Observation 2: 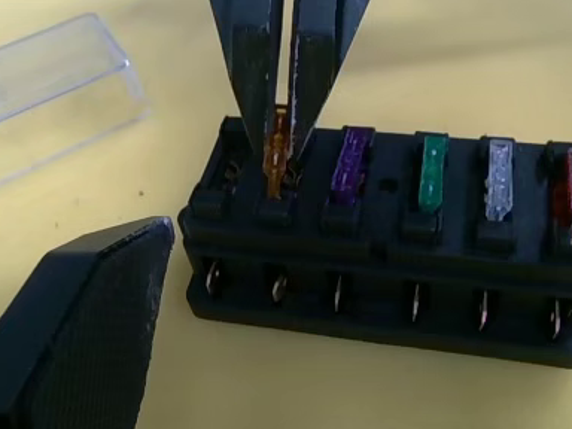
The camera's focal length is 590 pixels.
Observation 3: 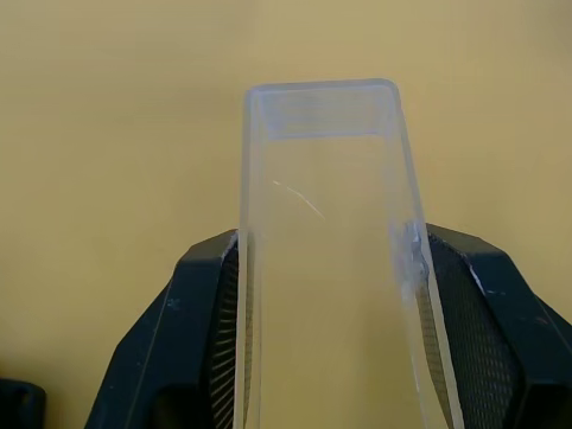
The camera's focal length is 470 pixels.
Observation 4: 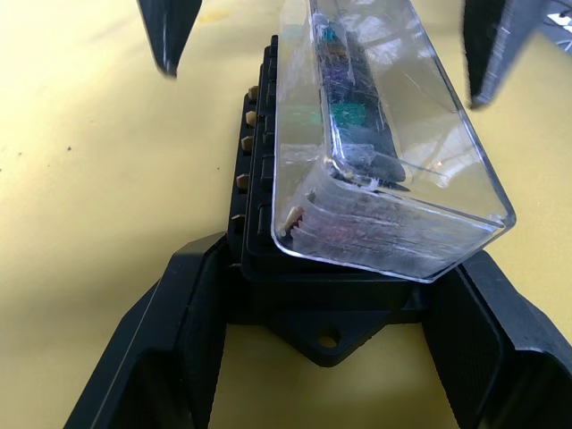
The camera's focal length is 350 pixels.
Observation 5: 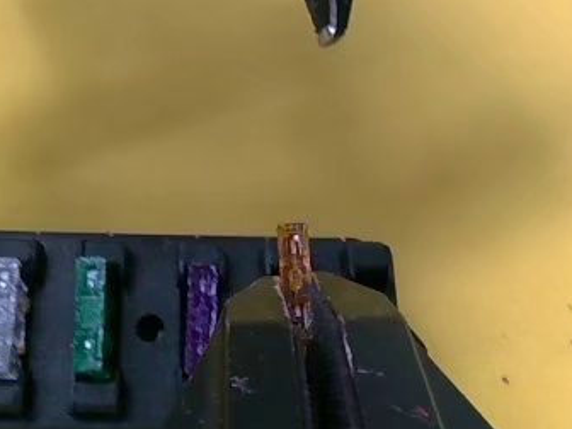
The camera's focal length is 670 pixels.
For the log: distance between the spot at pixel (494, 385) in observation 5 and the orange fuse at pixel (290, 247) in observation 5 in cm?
8.3 cm
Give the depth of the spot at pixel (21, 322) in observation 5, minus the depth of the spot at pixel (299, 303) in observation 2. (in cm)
-3.4 cm
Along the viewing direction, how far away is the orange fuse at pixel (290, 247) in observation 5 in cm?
10.0 cm
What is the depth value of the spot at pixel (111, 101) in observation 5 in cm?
16.8 cm
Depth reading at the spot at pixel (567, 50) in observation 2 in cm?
20.9 cm
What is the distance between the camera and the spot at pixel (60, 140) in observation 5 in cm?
16.1 cm
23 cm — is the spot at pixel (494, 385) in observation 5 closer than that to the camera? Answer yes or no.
yes
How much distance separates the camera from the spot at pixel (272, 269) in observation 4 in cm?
7.3 cm
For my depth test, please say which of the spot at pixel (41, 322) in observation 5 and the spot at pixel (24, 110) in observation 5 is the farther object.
the spot at pixel (24, 110) in observation 5
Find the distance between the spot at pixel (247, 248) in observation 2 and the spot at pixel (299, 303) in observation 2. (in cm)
2.0 cm
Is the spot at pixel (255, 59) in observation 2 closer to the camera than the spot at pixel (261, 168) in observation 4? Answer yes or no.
no
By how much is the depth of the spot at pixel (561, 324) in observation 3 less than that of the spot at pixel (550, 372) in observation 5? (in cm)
9.8 cm
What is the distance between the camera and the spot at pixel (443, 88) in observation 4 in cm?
7.7 cm
